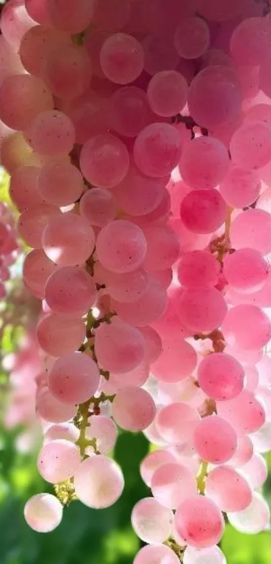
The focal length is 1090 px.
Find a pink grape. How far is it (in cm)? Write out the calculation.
Pixel: (214, 97)
Endpoints: (207, 128), (221, 66)
Span in pixels = sqrt((221 - 207)^2 + (128 - 66)^2) = 64 px
Actual span ≈ 1.9 cm
Depth = focal length * actual span / span in pixels = 1090 * 1.9 / 64 = 32.4 cm
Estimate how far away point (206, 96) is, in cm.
32.9
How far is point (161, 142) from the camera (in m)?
0.322
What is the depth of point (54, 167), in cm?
33.0
